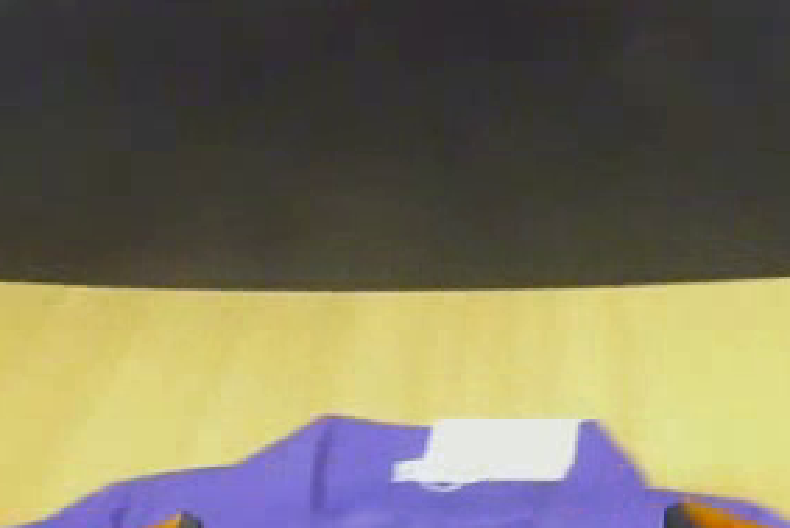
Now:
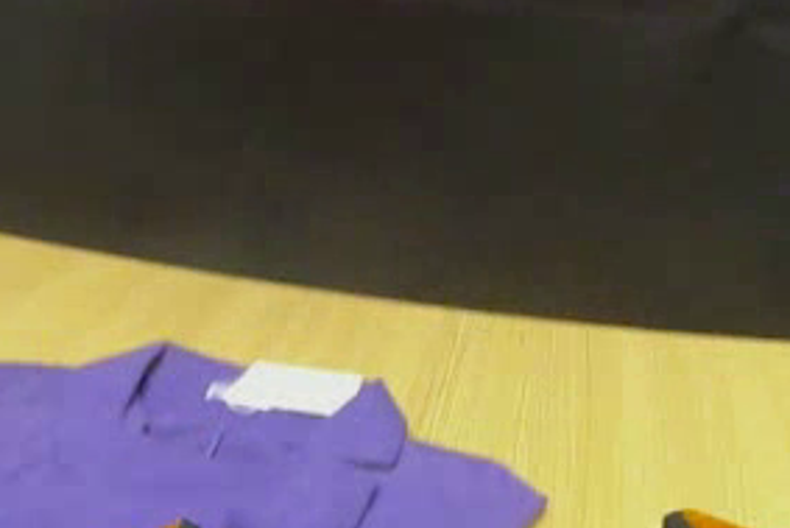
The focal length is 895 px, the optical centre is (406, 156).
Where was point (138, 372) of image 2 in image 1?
[309, 463]
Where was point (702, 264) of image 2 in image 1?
out of view
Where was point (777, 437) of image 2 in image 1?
out of view
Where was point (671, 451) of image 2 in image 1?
out of view
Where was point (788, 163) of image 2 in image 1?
out of view
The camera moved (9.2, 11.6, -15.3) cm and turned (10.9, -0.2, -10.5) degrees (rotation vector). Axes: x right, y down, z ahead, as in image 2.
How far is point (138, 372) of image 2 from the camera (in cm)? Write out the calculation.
Match in image 1: (309, 463)
Lens distortion: too large to triangulate
Estimated depth ~ 60.0 cm
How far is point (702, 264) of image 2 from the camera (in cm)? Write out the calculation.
Match in image 1: out of view, so can't triangulate
Estimated depth ~ 69.7 cm
